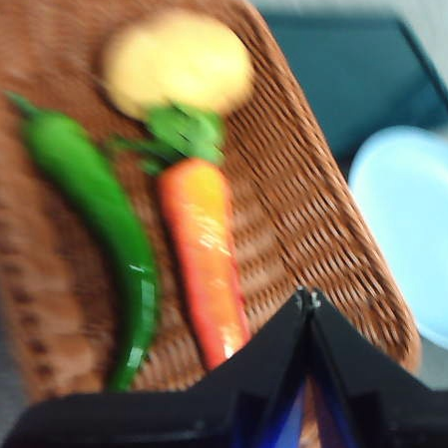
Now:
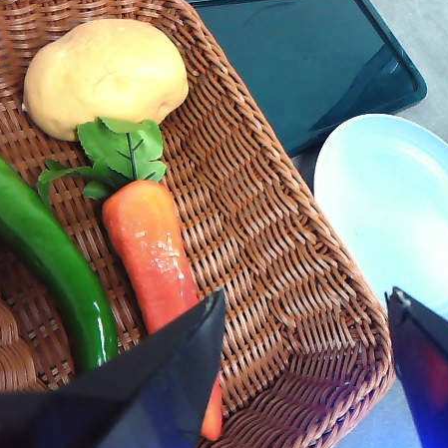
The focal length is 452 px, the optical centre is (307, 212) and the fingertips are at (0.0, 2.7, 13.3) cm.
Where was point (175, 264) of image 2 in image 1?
[220, 241]
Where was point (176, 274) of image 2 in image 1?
[220, 250]
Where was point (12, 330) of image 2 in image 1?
[63, 282]
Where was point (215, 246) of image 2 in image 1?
[252, 234]
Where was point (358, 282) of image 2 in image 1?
[387, 281]
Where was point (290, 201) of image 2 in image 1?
[330, 197]
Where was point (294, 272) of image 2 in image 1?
[326, 266]
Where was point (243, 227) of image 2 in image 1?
[281, 219]
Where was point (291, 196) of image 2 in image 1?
[331, 192]
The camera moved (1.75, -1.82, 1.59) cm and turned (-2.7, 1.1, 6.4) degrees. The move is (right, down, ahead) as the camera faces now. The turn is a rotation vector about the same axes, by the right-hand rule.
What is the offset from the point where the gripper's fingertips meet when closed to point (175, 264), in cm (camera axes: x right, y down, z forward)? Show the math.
In image 1: (220, 241)
Lens distortion: small
With the camera's turn undone = (220, 241) rotated by (2.7, -1.1, -6.4) degrees = (214, 230)
Parallax in x = 214 - 175 = 39 px
Pixels from centre = 214 - 307 = -93 px
Depth = (focal length * move right - pixels from centre * move ahead) / parallax = (452 * 1.75 - (-93) * 1.59) / 39 = (791 - (-147.87)) / 39 = 938.87 / 39 = 24.1 cm
Right of the camera = (x - centre x) * depth / focal length = (175 - 307) * 24.1 / 452 = -7.0 cm
Down from the camera = (y - centre y) * depth / focal length = (264 - 212) * 24.1 / 452 = 2.8 cm
From the fingertips = (right, down, depth) - fingertips = (-7.0, 2.8, 24.1) - (0.0, 2.7, 13.3) = (-7.0, 0.1, 10.8) cm
Would the fingertips close on that exact spot? no
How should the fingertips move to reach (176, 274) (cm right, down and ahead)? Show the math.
In image 1: (220, 250)
Lens distortion: small
With the camera's turn undone = (220, 250) rotated by (2.7, -1.1, -6.4) degrees = (215, 239)
Parallax in x = 215 - 176 = 39 px
Pixels from centre = 215 - 307 = -92 px
Depth = (focal length * move right - pixels from centre * move ahead) / parallax = (452 * 1.75 - (-92) * 1.59) / 39 = (791 - (-146.28)) / 39 = 937.28 / 39 = 24.0 cm
Right of the camera = (x - centre x) * depth / focal length = (176 - 307) * 24.0 / 452 = -7.0 cm
Down from the camera = (y - centre y) * depth / focal length = (274 - 212) * 24.0 / 452 = 3.3 cm
From the fingertips = (right, down, depth) - fingertips = (-7.0, 3.3, 24.0) - (0.0, 2.7, 13.3) = (-7.0, 0.6, 10.7) cm
Would the fingertips close on that exact spot? no
